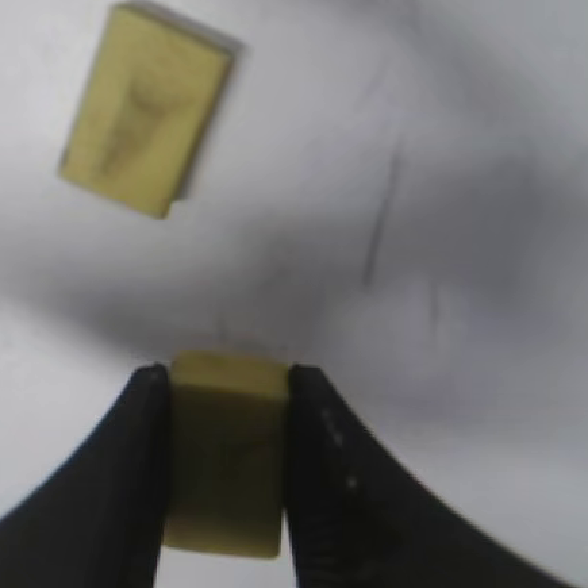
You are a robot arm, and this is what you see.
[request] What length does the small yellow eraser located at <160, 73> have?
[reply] Roughly 3 centimetres.
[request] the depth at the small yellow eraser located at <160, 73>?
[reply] Roughly 10 centimetres.
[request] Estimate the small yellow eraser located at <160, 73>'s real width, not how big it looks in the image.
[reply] Roughly 2 centimetres.
